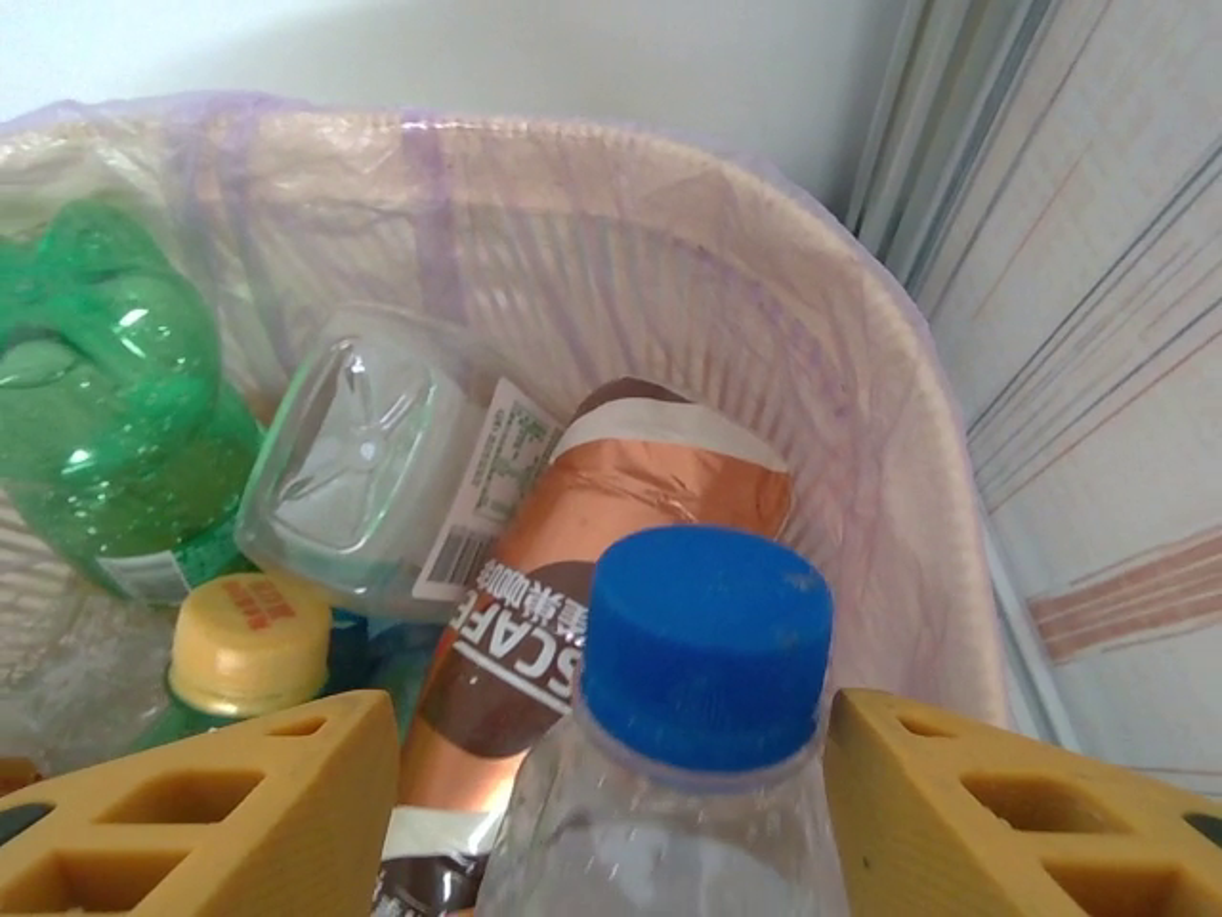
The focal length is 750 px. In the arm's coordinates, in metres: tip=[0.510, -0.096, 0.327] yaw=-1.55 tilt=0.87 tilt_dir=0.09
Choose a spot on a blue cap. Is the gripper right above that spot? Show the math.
Blue cap: pixel (711, 619)
Spot straight below the gripper: (612, 725)
Offset right in the image ~ 0.012 m
Offset up in the image ~ 0.009 m
Image right, in the arm's axes = (cos(yaw), sin(yaw)) = (cos(-1.55), sin(-1.55)) = (0.021, -1.000)
Image up, in the arm's axes = (-sin(yaw), cos(yaw)) = (1.000, 0.021)
Move = offset right * image right + offset up * image up = 0.012 * (0.021, -1.000) + 0.009 * (1.000, 0.021) = (0.009, -0.012) m
Target = tip + move = (0.510, -0.096) + (0.009, -0.012) = (0.519, -0.108) m
Length of the move = sqrt(0.009**2 + (-0.012)**2) = 0.015 m
Lined up (within 0.02 m)? 0.015 < 0.02, so yes
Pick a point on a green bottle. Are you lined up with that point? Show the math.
Green bottle: pixel (128, 444)
Spot straight below the gripper: (612, 725)
Offset right in the image ~ -0.111 m
Offset up in the image ~ 0.060 m
Image right, in the arm's axes = (cos(yaw), sin(yaw)) = (cos(-1.55), sin(-1.55)) = (0.021, -1.000)
Image up, in the arm's axes = (-sin(yaw), cos(yaw)) = (1.000, 0.021)
Move = offset right * image right + offset up * image up = -0.111 * (0.021, -1.000) + 0.060 * (1.000, 0.021) = (0.058, 0.112) m
Target = tip + move = (0.510, -0.096) + (0.058, 0.112) = (0.568, 0.016) m
Length of the move = sqrt(0.058**2 + 0.112**2) = 0.126 m
Lined up (within 0.02 m)? 0.126 >= 0.02, so no
